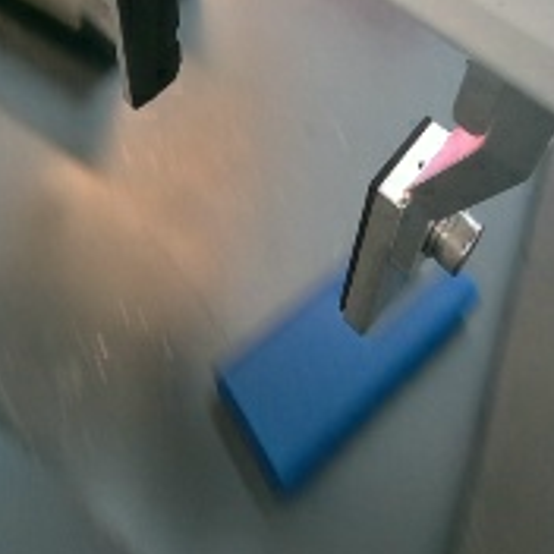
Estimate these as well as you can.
Query: Can you see whether the surface at x=11, y=168 or the surface at x=300, y=480 is farther from the camera?
Result: It's the surface at x=11, y=168.
Query: What is the true 3D distance from the surface at x=300, y=480 to the surface at x=111, y=212, in mm? No need to be exact.
Result: Somewhere around 116 mm.
Query: Give me the depth of the surface at x=111, y=212. I need it in mm. No need to be exact.
Result: The surface at x=111, y=212 sits about 209 mm away.
Query: From the camera's point of view, is the surface at x=439, y=184 or the surface at x=212, y=533 farther away?
Result: The farther one is the surface at x=212, y=533.
Query: Find the distance between the surface at x=152, y=464 and the camera. I need it in mm. No need to be exact.
Result: Close to 165 mm.
Query: How far back from the lens is the surface at x=325, y=470, in mm? No need to be exact.
Result: Its depth is about 174 mm.
